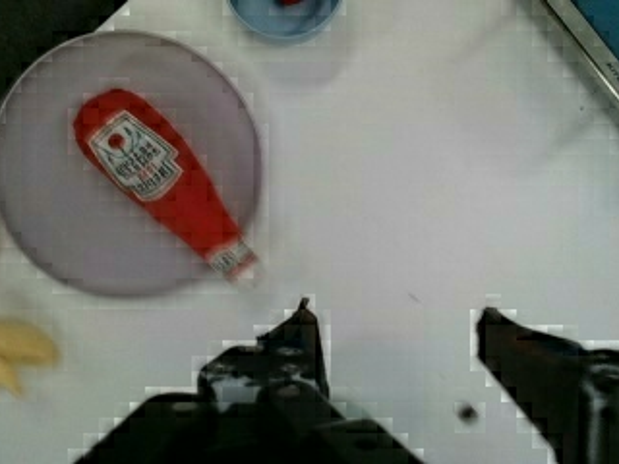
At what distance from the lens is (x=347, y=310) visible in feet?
1.82

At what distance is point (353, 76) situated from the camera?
548mm

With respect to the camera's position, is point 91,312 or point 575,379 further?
point 91,312

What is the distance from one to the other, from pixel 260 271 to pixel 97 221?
0.507 ft

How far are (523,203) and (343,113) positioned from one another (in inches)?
7.31

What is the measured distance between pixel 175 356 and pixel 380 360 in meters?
0.19

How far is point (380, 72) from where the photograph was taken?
0.55 metres

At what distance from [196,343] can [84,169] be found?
188mm

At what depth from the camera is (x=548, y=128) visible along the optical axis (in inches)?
22.09

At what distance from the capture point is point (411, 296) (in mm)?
556

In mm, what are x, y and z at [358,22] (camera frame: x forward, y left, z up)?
(547, -45, 192)

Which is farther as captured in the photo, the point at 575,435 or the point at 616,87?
the point at 616,87

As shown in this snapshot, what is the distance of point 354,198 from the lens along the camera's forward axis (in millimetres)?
551

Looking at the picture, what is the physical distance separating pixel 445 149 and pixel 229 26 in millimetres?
228

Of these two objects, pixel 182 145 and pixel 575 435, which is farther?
pixel 182 145

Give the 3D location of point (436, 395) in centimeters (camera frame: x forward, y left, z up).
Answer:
(55.8, -11.6, -15.1)

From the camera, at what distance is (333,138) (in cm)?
54.9

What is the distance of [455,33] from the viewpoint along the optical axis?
0.55 metres

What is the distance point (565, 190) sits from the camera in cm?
56.4

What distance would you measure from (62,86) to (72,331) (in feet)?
0.72

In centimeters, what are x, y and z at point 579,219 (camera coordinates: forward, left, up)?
(56.2, -24.8, 1.2)
